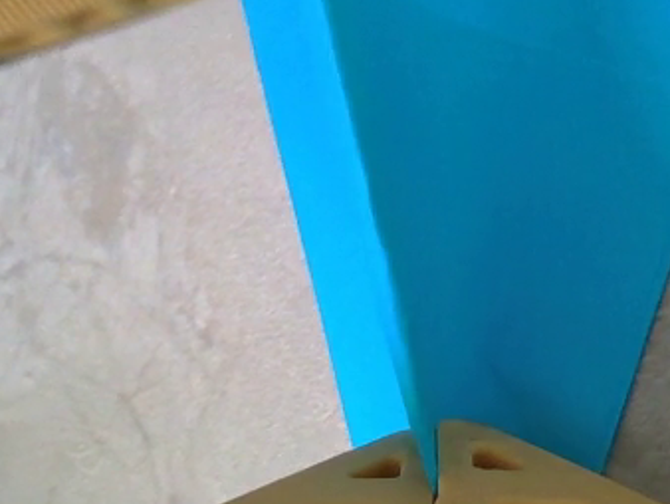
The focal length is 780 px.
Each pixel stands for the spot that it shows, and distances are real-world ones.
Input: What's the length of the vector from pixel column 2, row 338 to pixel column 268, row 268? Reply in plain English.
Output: It's about 0.170 m.
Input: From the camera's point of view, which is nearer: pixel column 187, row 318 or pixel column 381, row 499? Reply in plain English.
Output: Pixel column 381, row 499 is closer to the camera.
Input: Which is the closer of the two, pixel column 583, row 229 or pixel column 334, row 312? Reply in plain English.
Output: Closer: pixel column 583, row 229
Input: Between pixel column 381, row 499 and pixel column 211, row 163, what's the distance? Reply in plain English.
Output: roughly 0.097 m
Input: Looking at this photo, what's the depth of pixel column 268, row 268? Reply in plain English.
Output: Close to 0.144 m.
